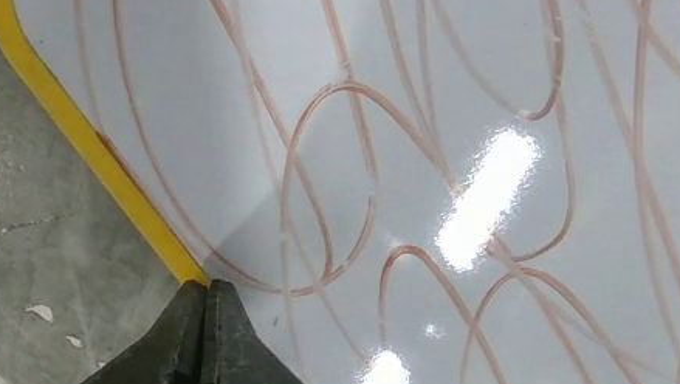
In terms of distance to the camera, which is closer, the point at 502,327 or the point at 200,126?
the point at 200,126

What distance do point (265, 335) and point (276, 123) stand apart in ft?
0.166

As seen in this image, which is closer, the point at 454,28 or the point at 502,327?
the point at 454,28

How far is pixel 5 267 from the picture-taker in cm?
14.8

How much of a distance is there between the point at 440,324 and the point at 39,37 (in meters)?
0.109

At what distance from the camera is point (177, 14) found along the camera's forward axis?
0.133 meters

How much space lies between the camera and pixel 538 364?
0.538ft

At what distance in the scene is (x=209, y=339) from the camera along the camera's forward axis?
10.3 centimetres

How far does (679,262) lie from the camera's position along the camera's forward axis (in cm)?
15.9

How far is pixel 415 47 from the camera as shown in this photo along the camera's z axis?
0.139 meters

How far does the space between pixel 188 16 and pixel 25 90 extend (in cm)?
3.9

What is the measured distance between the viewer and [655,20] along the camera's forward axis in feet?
0.465

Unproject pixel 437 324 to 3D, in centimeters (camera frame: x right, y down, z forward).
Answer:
(2.2, 3.1, 15.8)

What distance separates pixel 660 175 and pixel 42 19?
133 millimetres

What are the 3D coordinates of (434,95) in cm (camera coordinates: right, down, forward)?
(1.9, -2.0, 14.2)

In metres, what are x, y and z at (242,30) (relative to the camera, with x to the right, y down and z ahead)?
(-0.020, -0.033, 0.135)

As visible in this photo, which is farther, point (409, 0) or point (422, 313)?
point (422, 313)

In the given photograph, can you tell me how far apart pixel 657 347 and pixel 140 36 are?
0.136 m

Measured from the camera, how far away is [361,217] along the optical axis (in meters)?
0.149

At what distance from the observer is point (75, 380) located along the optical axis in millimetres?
159

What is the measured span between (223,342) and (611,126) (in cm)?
9.4
